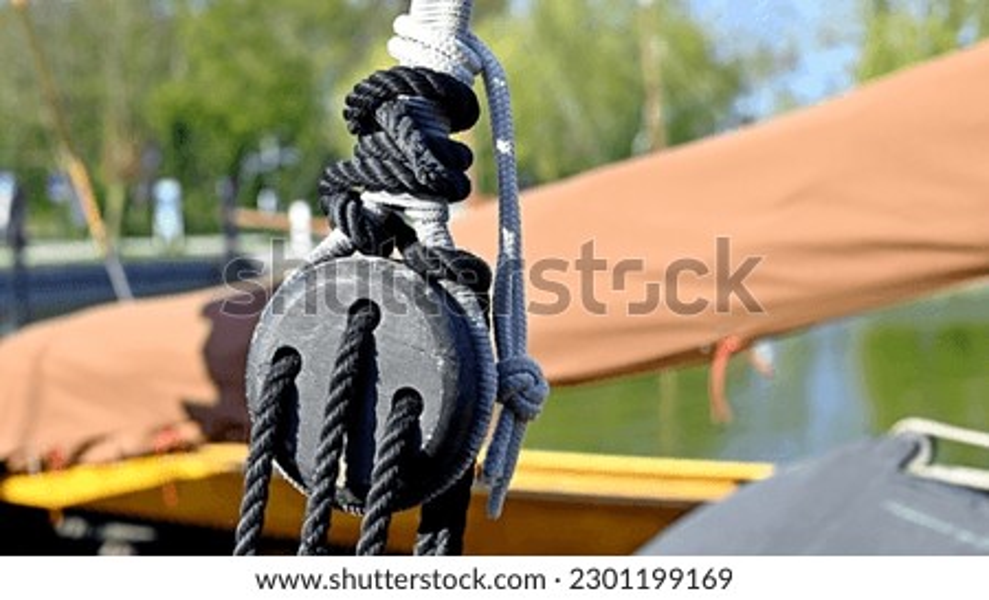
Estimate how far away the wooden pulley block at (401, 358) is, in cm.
143.9
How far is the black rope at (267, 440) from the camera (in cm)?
145.4
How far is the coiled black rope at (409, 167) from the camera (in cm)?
145.2
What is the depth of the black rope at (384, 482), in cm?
143.1
